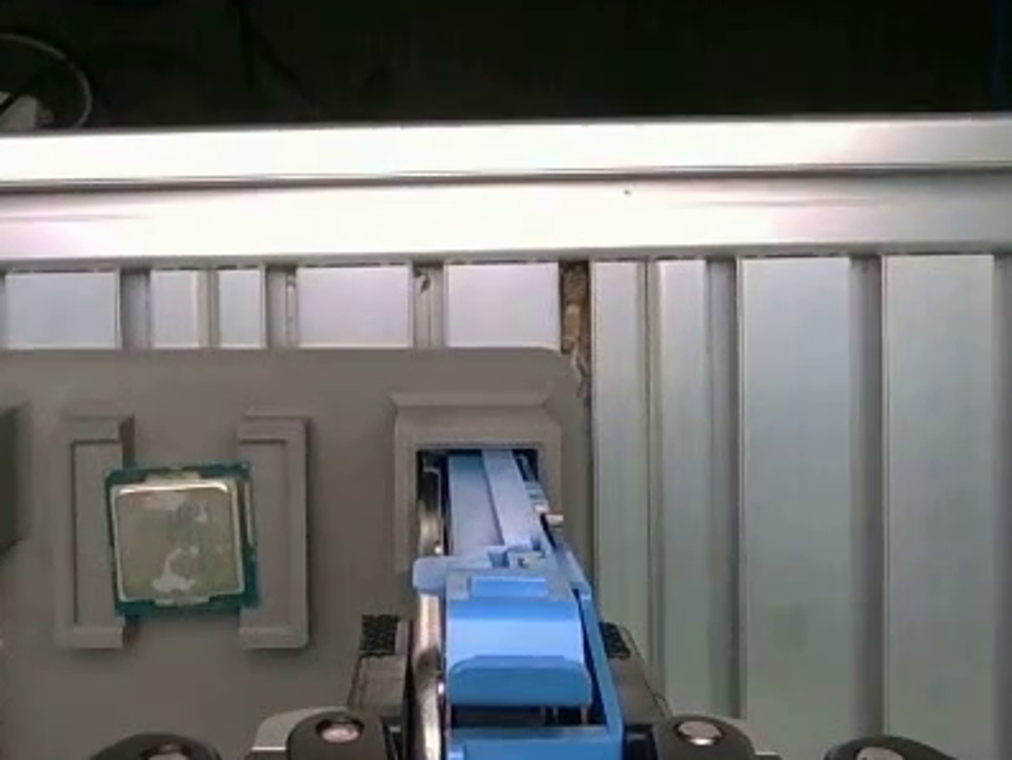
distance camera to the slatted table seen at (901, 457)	27.8 centimeters
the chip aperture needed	3.6 centimeters
